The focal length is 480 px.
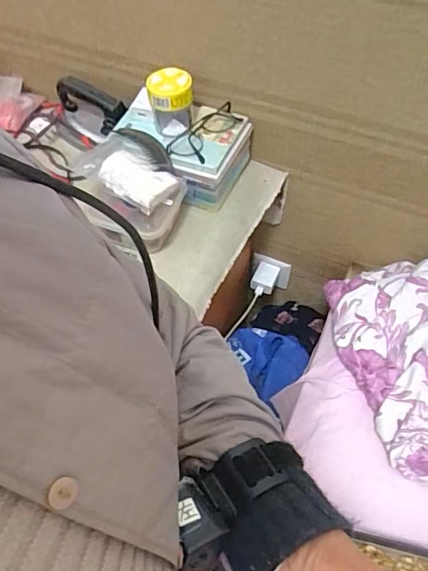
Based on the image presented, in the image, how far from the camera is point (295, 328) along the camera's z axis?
3.542 ft

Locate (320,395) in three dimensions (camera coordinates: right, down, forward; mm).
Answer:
(169, 180, 749)

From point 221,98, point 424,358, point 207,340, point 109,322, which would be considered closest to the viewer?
point 109,322

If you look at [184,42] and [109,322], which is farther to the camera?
[184,42]

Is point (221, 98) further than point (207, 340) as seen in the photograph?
Yes

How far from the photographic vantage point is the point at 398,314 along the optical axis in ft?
2.444

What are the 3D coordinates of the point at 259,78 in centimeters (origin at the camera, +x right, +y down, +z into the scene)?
(6.5, -28.5, 73.6)

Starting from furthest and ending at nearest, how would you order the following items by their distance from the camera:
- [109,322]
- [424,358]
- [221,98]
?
[221,98] → [424,358] → [109,322]

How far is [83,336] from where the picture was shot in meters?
0.204

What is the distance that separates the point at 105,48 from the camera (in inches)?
32.35

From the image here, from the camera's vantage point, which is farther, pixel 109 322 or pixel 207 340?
pixel 207 340

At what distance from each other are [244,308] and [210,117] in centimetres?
40.4

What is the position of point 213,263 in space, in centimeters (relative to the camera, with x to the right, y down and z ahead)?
(-0.1, -2.5, 73.1)

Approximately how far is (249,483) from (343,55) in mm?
573

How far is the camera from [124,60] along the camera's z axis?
0.820 meters

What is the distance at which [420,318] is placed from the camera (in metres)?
0.725

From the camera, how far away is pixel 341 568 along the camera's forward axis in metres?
0.236

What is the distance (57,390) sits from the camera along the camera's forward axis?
0.186 metres

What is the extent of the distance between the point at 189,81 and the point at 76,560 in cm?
67.3

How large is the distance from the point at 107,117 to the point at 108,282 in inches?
26.74

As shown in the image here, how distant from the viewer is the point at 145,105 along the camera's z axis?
78.1cm

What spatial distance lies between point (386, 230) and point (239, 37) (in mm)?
377

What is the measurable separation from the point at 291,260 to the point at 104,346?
2.717 feet
